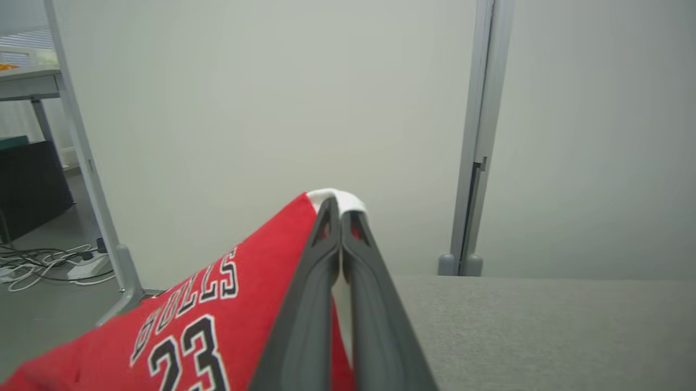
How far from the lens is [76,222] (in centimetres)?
143.9

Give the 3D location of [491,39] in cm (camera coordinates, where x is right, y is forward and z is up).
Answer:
(30.1, 53.6, 30.7)

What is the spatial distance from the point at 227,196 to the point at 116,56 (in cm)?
43.0

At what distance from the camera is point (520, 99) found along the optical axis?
21.99 inches

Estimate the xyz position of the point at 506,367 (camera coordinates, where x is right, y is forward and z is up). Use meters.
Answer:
(0.166, 0.265, -0.185)

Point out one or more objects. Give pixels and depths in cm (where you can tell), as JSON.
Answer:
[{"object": "garment", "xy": [184, 320]}, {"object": "metal frame leg", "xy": [92, 179], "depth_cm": 74.7}]

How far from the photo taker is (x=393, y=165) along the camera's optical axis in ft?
2.10

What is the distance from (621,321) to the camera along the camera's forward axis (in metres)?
0.31

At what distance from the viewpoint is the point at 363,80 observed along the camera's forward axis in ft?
1.92

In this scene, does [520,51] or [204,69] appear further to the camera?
[204,69]

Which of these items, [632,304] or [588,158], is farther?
[588,158]

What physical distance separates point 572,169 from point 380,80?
19.11 inches

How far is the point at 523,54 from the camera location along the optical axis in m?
0.53

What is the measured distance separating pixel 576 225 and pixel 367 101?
0.59m

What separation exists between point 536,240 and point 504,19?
521 mm

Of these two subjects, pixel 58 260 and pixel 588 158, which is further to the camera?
pixel 58 260

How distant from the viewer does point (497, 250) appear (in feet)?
2.24

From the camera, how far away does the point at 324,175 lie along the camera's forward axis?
66.7 cm
